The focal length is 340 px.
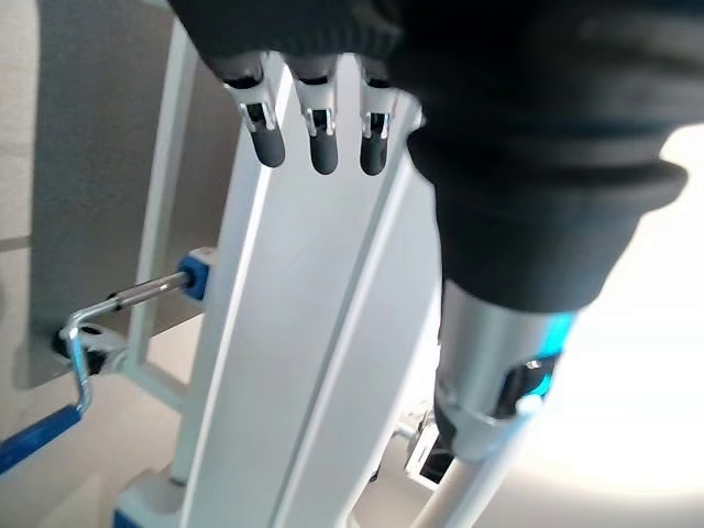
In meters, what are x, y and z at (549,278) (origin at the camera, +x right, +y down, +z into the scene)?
(0.036, -0.001, 0.065)

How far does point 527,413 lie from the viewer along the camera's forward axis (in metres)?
0.086

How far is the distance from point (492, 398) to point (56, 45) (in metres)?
0.709

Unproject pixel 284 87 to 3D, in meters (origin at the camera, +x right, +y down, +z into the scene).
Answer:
(-0.064, -0.168, 0.295)

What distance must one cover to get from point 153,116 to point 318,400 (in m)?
0.627

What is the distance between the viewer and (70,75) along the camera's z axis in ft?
1.660

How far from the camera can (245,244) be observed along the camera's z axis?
0.328 m

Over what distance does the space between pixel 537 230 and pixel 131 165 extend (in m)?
0.759

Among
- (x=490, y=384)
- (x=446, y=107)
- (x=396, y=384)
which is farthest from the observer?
(x=396, y=384)

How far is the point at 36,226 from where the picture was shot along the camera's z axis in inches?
21.06

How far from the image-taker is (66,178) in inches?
21.58

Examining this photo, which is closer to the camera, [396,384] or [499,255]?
[499,255]

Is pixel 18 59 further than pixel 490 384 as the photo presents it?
Yes

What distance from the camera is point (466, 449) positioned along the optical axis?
9.7 cm

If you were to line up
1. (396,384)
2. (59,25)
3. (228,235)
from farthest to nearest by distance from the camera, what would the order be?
1. (59,25)
2. (228,235)
3. (396,384)

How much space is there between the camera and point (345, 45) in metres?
0.065

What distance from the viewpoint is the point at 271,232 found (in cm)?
32.1

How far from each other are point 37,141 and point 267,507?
0.600 meters

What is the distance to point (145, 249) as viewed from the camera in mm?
584

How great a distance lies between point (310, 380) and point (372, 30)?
0.994 feet

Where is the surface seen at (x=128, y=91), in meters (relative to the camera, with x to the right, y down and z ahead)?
(-0.395, -0.326, 0.585)

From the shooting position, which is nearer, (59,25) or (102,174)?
(59,25)

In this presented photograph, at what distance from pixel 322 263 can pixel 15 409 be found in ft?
2.283
